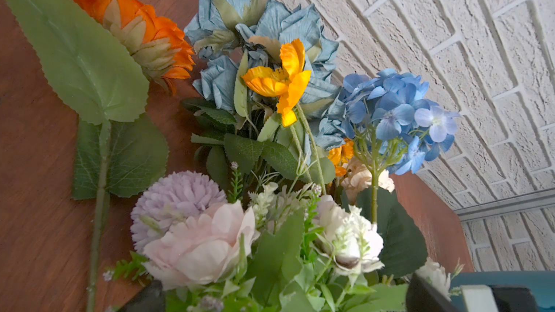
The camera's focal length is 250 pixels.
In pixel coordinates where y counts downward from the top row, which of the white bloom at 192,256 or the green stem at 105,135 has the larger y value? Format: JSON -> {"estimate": "the white bloom"}
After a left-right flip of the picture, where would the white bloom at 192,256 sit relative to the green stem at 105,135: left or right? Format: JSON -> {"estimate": "left"}
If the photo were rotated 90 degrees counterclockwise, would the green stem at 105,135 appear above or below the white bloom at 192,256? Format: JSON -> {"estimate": "below"}
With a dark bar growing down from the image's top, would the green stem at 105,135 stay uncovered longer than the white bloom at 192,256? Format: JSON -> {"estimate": "no"}
